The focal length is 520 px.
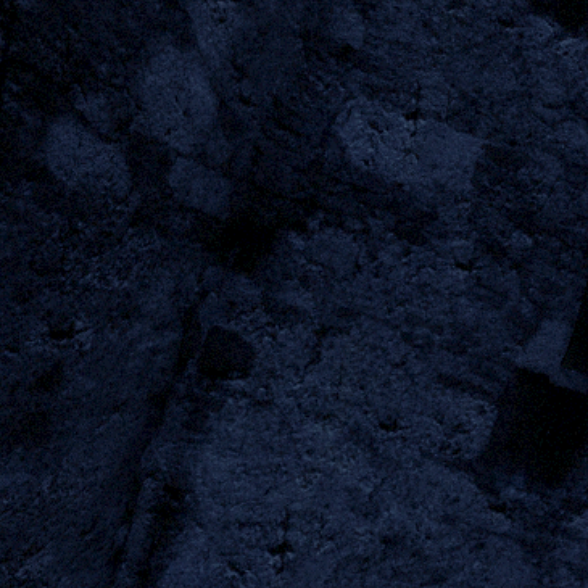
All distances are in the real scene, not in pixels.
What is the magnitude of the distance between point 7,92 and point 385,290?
156 cm

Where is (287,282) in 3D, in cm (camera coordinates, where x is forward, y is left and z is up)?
(203, 3, 5)

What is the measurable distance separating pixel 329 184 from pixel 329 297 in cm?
45

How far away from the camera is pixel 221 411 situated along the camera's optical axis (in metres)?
1.99

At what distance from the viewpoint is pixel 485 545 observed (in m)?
2.31

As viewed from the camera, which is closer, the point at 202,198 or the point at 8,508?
the point at 8,508

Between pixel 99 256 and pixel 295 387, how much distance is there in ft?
3.27

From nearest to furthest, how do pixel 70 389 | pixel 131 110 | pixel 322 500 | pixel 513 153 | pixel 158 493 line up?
pixel 131 110
pixel 70 389
pixel 158 493
pixel 322 500
pixel 513 153

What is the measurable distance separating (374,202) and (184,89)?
948 mm

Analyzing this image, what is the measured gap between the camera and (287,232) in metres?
2.02

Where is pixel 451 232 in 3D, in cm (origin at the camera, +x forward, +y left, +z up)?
(220, -64, 27)

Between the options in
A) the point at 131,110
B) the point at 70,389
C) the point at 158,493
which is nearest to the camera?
the point at 131,110

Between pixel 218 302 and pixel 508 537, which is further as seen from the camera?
pixel 508 537

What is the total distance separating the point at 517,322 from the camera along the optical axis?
90.5 inches

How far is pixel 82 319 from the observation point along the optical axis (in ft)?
4.46

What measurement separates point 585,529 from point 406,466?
0.85m

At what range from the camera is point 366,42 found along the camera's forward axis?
206 centimetres

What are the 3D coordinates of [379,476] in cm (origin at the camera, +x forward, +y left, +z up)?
(217, -32, -70)

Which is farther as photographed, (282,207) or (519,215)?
(519,215)

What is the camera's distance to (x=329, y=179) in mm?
2049

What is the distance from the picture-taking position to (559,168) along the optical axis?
2.32 meters

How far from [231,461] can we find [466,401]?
0.99 m

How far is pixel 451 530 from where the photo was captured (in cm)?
226
